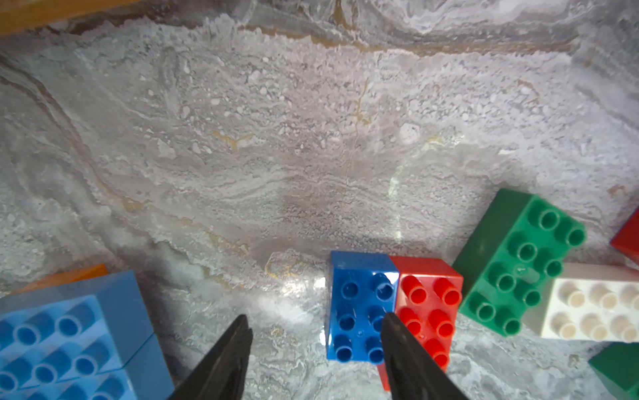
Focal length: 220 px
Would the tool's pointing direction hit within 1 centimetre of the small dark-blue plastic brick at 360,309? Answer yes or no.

no

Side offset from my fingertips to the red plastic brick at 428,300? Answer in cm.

right by 5.5 centimetres

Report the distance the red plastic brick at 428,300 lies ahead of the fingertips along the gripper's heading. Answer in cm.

approximately 1.4 centimetres

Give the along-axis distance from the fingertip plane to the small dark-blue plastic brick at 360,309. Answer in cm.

approximately 1.2 centimetres

